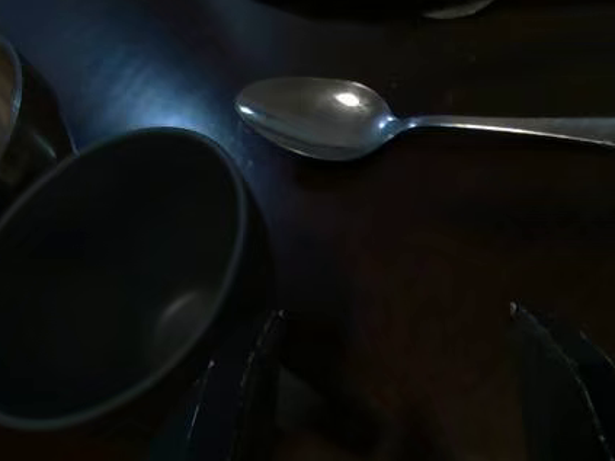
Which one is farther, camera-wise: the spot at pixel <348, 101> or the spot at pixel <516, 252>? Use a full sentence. Given the spot at pixel <348, 101> and the spot at pixel <516, 252>, the farther one from the lens is the spot at pixel <348, 101>.
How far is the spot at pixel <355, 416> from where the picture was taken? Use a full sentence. Looking through the camera, the spot at pixel <355, 416> is about 0.182 m away.
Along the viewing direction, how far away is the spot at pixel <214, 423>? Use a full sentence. As far as I can tell, the spot at pixel <214, 423> is 0.076 m from the camera.
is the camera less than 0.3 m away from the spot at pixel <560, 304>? Yes.
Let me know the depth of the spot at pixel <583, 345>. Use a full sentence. The photo places the spot at pixel <583, 345> at a depth of 0.087 m.
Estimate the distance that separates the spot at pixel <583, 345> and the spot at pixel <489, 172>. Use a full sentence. From the spot at pixel <583, 345> to the spot at pixel <489, 172> it is 0.134 m.
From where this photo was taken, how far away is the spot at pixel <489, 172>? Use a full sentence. As far as I can tell, the spot at pixel <489, 172> is 0.213 m from the camera.
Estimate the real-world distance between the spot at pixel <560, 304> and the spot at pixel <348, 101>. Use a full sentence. The distance separating the spot at pixel <560, 304> and the spot at pixel <348, 101> is roughly 0.118 m.
